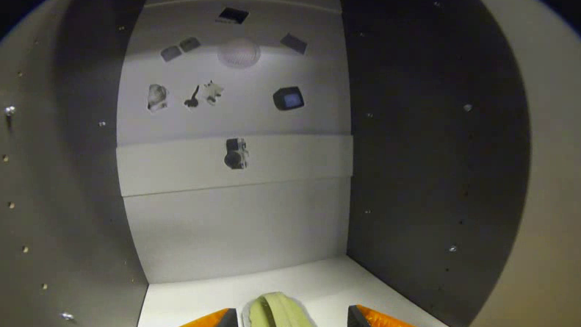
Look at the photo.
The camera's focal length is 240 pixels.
**For pixel (332, 211) and the cabinet at (233, 225), which is farther from the camera?**
Pixel (332, 211), by depth.

**What's the 3D distance pixel (476, 244) to the cabinet at (233, 225)? Report lengths in centimeters. Round it.**
I get 33cm.

**Which is at a greater distance from the camera, pixel (232, 112) or pixel (476, 244)?**
That's pixel (232, 112).

